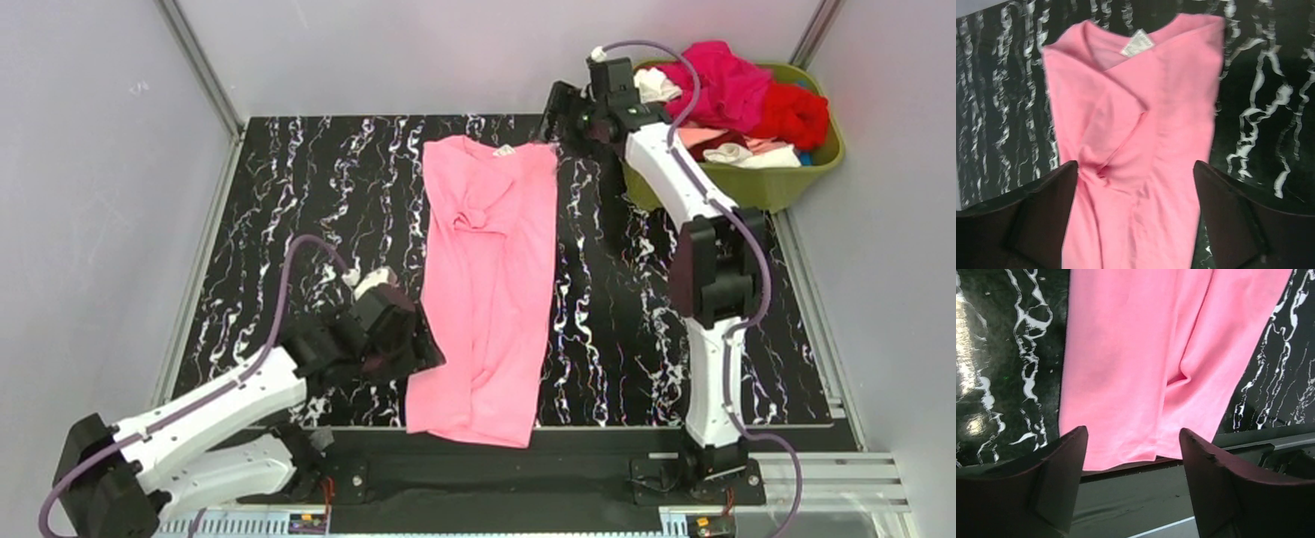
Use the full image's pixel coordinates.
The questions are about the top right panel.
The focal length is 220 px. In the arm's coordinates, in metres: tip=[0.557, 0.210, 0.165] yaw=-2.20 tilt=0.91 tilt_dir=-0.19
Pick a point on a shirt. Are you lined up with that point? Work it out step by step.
Shirt: at (1170, 111)
Where the gripper would land if lowered vertically: (1192, 144)
Error right in the picture ≈ -0.027 m
Error up in the picture ≈ 0.041 m
Picture right, in the arm's axes = (cos(yaw), sin(yaw)) = (cos(-2.20), sin(-2.20)) = (-0.589, -0.808)
Picture up, in the arm's axes = (-sin(yaw), cos(yaw)) = (0.808, -0.589)
Move = error right × picture right + error up × picture up = -0.027 × (-0.589, -0.808) + 0.041 × (0.808, -0.589) = (0.049, -0.002) m
Target = tip + move = (0.557, 0.210) + (0.049, -0.002) = (0.606, 0.208) m
Distance to move = √(0.049² + (-0.002)²) = 0.049 m
Lined up (within 0.02 m)? 0.049 ≥ 0.02, so no
